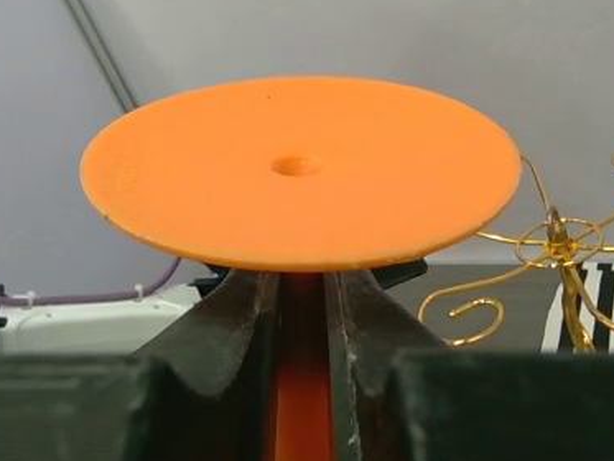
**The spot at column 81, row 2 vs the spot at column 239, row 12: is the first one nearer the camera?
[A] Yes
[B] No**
[B] No

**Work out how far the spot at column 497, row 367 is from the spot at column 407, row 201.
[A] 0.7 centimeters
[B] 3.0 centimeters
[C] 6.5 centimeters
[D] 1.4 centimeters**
[C] 6.5 centimeters

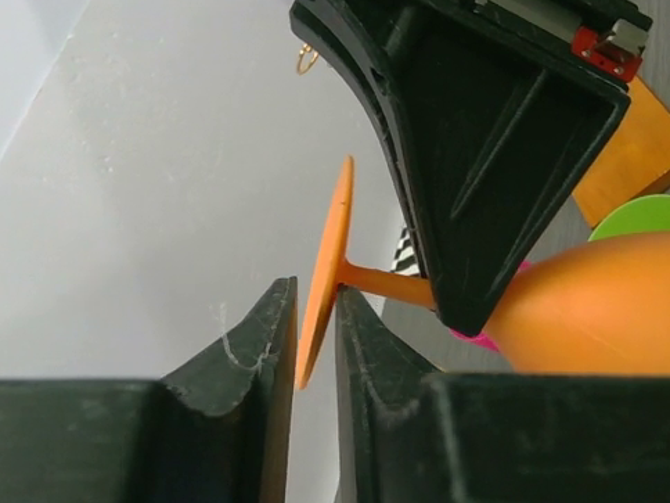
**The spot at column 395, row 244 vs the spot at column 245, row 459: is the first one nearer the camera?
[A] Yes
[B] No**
[B] No

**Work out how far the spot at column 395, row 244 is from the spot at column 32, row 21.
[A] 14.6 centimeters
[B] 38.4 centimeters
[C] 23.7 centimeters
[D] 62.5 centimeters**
[D] 62.5 centimeters

